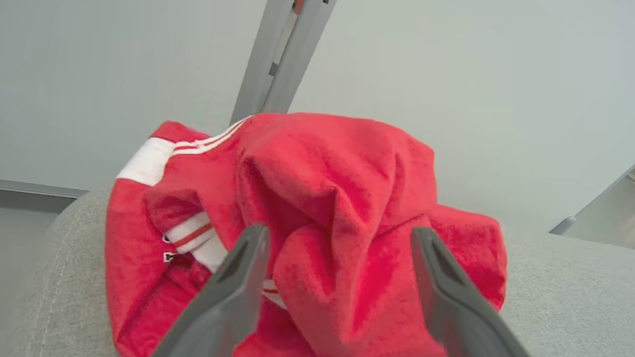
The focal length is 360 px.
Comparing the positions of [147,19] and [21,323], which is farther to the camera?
[147,19]

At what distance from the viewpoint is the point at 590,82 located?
66.8 cm

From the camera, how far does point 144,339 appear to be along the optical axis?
168mm

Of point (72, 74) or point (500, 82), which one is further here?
point (500, 82)

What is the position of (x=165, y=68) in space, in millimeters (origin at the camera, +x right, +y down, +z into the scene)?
(-200, -143, 486)

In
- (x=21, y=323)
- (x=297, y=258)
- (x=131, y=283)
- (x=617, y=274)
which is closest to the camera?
(x=297, y=258)

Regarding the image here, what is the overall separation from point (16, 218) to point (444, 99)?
2.395 ft

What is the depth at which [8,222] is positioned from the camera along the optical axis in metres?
0.553

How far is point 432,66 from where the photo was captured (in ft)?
1.894

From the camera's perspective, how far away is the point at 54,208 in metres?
0.607

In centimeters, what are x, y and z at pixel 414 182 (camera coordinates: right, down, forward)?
(4.4, 0.2, 16.3)

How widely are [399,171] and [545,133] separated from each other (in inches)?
28.75

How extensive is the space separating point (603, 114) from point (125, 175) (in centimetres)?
90.0

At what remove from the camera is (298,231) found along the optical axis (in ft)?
0.490

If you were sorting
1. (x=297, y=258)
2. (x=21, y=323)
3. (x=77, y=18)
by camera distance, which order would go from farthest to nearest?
1. (x=77, y=18)
2. (x=21, y=323)
3. (x=297, y=258)

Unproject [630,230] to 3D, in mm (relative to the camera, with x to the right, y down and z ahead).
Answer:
(2068, 337, 2233)

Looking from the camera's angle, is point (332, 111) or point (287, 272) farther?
point (332, 111)

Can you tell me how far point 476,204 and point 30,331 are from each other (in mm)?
852

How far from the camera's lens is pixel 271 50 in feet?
1.673

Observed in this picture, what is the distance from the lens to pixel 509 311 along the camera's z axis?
0.996 feet

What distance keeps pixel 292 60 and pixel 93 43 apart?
0.249 meters

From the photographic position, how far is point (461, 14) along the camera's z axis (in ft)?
1.742

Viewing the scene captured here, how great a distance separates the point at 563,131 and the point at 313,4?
0.600 m
